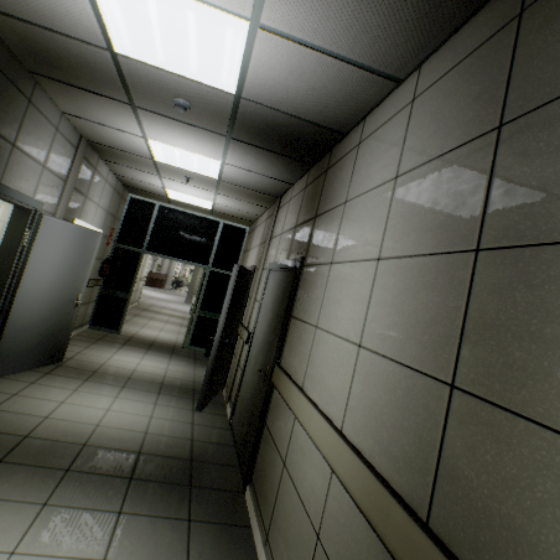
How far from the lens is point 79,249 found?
5.89m

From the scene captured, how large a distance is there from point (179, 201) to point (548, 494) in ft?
29.0

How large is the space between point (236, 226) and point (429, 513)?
9236mm

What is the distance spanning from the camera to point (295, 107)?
312 cm

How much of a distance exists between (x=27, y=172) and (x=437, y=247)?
4.60 m

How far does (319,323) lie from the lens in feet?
9.63

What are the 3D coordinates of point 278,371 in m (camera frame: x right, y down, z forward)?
(-0.01, 0.77, 3.54)

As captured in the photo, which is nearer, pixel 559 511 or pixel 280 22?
pixel 559 511

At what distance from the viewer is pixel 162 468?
3.87 meters

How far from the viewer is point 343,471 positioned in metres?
1.92

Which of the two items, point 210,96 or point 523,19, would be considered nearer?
point 523,19

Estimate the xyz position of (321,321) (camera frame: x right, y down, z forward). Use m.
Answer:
(0.31, 0.29, 2.90)

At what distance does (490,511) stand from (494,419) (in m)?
0.24

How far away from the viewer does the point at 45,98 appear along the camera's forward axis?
14.1 ft

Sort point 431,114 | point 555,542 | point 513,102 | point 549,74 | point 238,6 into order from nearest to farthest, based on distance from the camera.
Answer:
point 555,542 < point 549,74 < point 513,102 < point 431,114 < point 238,6

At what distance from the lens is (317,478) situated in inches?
91.3

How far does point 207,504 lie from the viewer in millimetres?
3449

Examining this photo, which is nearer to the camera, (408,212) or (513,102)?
(513,102)

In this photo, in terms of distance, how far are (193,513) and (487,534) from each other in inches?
107

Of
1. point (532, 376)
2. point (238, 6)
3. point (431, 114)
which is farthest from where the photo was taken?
point (238, 6)

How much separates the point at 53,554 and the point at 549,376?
288 cm

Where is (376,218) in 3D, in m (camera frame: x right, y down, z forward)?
(0.59, -0.38, 2.36)

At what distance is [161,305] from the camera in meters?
19.2
